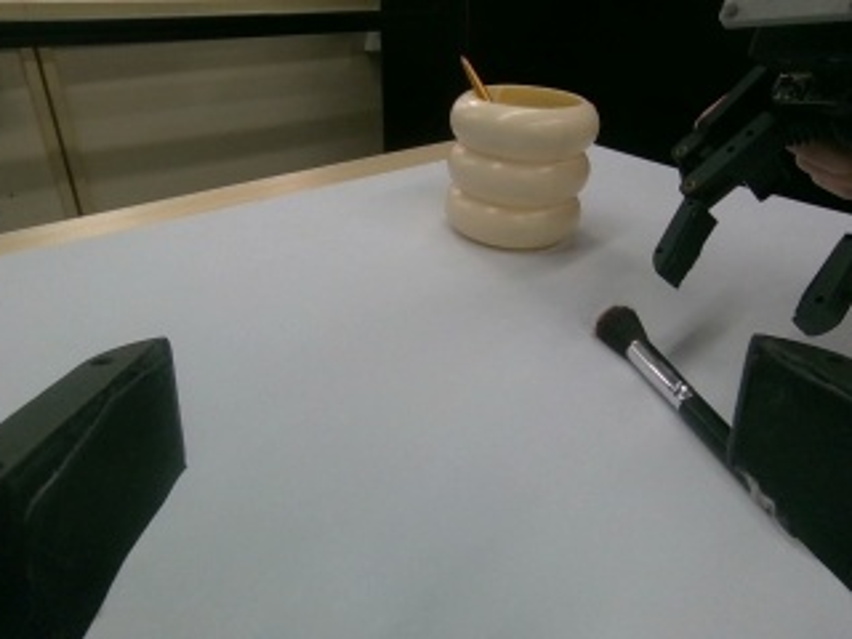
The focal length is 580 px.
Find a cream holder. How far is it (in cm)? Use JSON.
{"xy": [528, 131], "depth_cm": 37.1}
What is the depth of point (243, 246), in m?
0.411
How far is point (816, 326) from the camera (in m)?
0.231
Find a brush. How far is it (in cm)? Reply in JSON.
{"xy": [621, 334], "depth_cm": 31.1}
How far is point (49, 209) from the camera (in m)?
1.385
